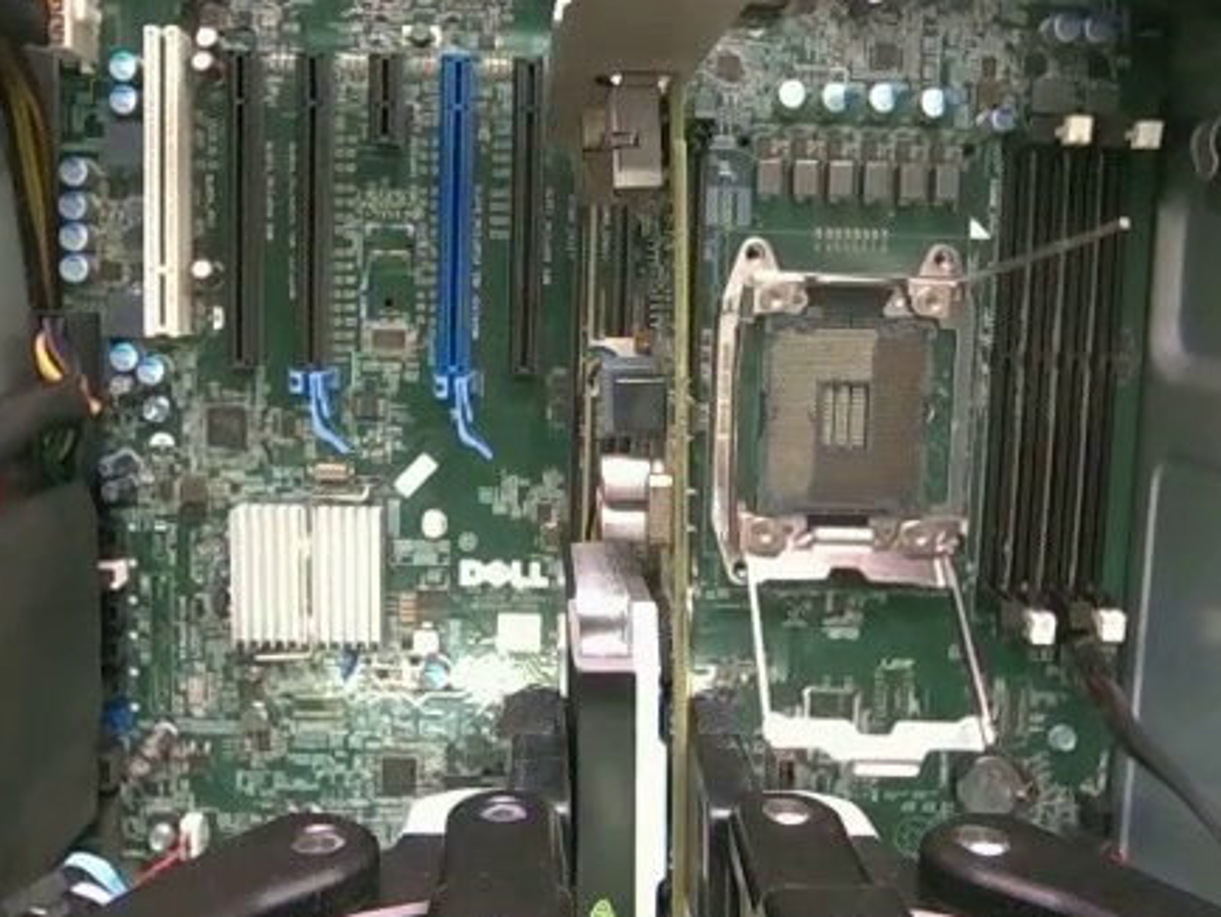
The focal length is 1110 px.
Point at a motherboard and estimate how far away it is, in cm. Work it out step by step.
Pixel: (369, 302)
Edge pixels: (104, 369), (1139, 331)
Span in pixels = √((1139 - 104)² + (369 - 331)²) = 1036 px
Physical span ≈ 30.6 cm
Distance from the camera = focal length × physical span / span in pixels = 1110 × 30.6 / 1036 = 32.8 cm
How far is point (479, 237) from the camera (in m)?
0.323
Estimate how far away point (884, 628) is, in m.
0.337
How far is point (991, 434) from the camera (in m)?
0.331
